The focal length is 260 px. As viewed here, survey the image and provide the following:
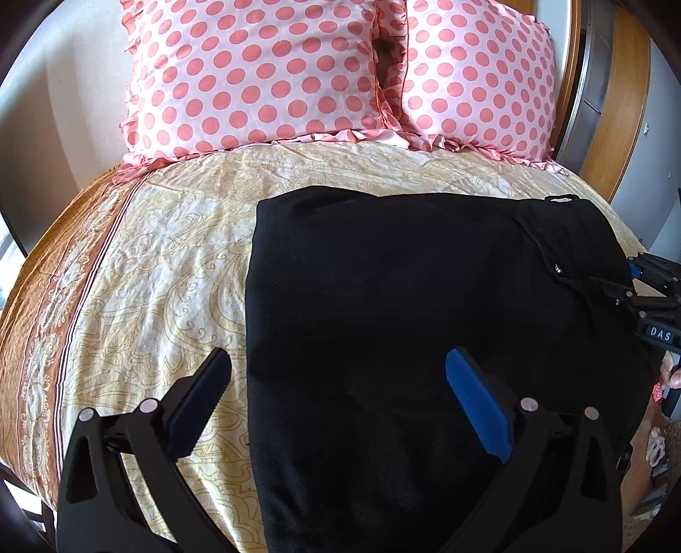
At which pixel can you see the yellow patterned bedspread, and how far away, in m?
(170, 272), 0.182 m

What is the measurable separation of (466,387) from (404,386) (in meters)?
0.04

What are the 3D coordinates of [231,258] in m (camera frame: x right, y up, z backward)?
(-0.086, 0.016, -0.195)

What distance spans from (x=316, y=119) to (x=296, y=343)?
0.35m

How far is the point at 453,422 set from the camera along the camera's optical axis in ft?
0.34

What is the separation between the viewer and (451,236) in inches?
6.51

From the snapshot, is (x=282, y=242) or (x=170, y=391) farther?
(x=282, y=242)

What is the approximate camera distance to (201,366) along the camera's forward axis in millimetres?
87

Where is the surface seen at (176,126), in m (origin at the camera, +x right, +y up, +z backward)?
(-0.254, 0.237, -0.299)

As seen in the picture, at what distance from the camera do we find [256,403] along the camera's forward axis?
0.11m

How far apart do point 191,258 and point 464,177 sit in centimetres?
34.3

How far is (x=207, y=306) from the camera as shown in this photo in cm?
16.3

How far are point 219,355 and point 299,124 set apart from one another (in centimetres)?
36.1

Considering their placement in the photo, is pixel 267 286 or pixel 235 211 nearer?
pixel 267 286

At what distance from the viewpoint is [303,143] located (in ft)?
1.18

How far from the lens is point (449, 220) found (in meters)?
0.17

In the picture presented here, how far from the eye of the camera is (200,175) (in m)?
0.29
